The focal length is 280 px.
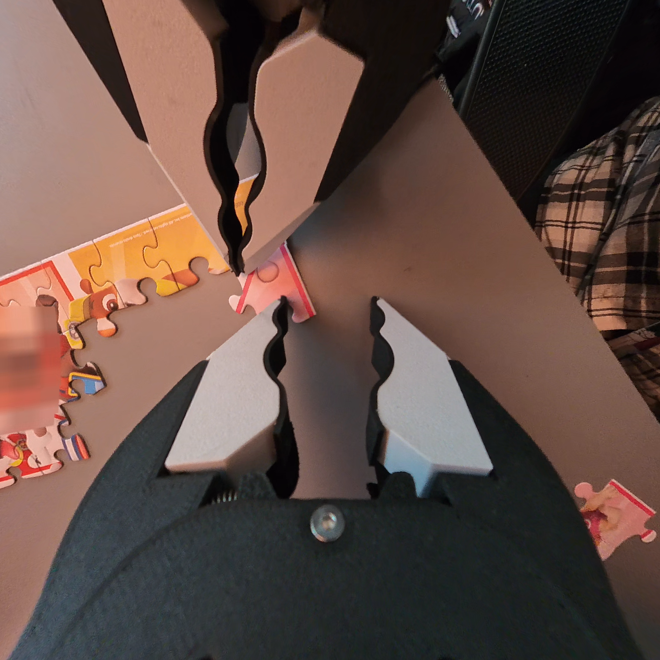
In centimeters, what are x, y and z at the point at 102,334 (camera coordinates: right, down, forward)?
(-13.1, 0.3, 16.0)

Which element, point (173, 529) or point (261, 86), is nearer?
point (173, 529)

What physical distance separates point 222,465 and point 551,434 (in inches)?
7.48

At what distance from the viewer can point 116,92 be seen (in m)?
0.078

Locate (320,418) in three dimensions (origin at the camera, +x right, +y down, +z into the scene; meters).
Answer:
(-0.006, 0.053, 0.167)

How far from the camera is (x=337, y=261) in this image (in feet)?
0.495

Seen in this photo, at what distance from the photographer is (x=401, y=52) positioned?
6.5cm

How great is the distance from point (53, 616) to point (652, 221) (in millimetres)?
335

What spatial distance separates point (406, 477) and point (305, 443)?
12.2 cm

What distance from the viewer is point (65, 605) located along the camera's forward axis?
43mm

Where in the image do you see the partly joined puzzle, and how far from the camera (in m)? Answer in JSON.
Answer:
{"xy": [153, 246], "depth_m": 0.151}

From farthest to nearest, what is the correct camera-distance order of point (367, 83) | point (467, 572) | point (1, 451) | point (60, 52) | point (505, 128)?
point (505, 128) > point (1, 451) > point (60, 52) > point (367, 83) > point (467, 572)

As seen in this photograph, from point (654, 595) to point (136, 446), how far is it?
0.322m

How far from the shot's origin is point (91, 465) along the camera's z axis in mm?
176

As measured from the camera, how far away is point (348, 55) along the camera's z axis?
0.067m

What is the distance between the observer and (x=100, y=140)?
0.142 metres

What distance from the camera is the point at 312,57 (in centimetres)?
6.8
